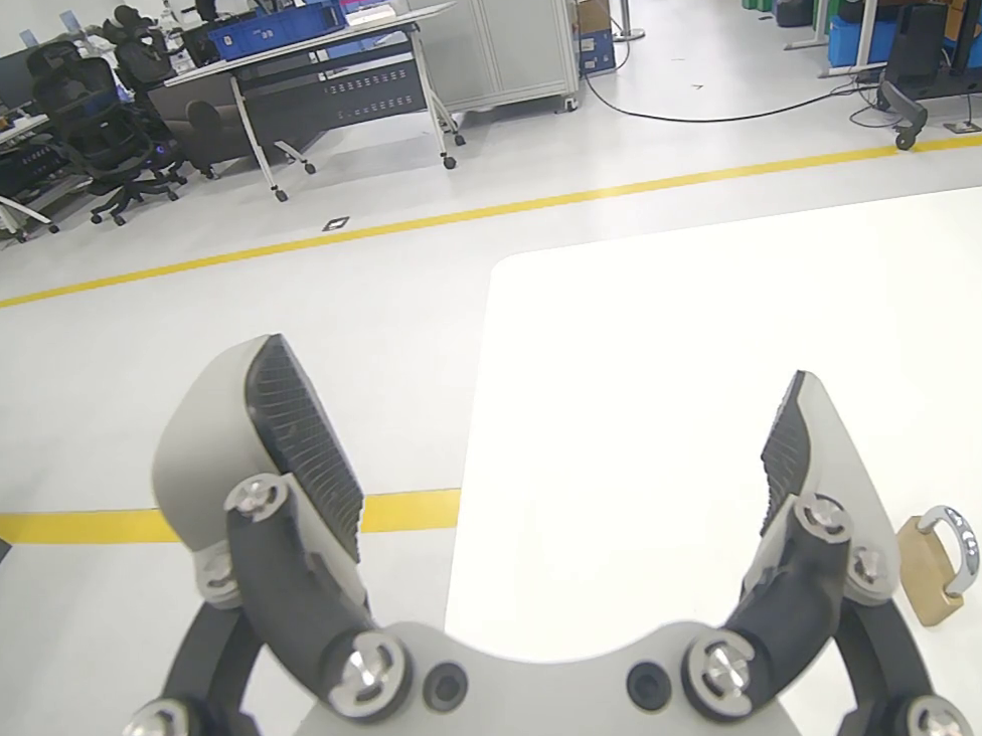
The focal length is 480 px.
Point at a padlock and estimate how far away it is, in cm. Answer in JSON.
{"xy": [930, 573], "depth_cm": 22.6}
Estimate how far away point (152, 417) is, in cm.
163.2
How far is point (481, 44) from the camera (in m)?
2.875
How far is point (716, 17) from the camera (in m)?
4.254
